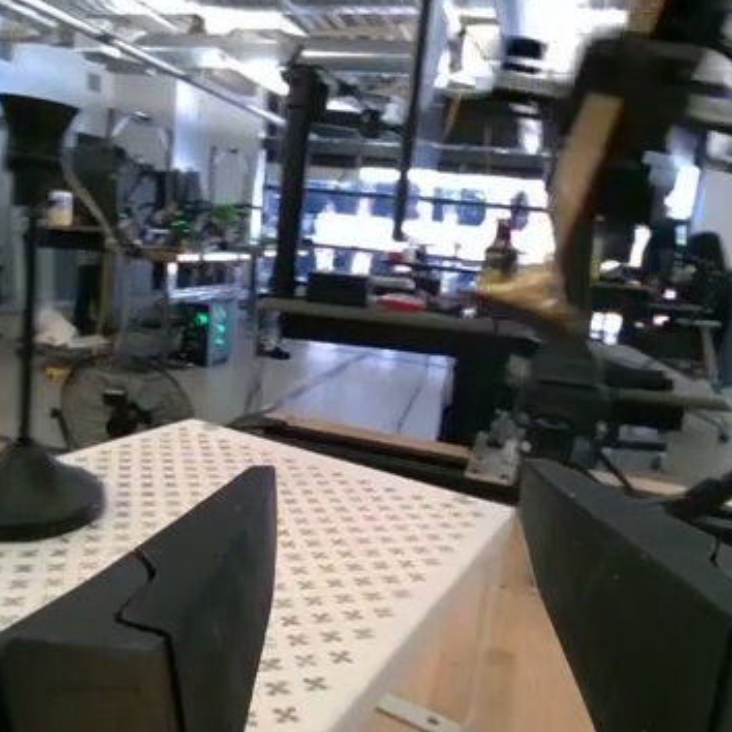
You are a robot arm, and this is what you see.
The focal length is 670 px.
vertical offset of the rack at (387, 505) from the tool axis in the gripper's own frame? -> Shift 12.0 cm down.
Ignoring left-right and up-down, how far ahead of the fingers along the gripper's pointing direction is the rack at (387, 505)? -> The rack at (387, 505) is 18.9 cm ahead.
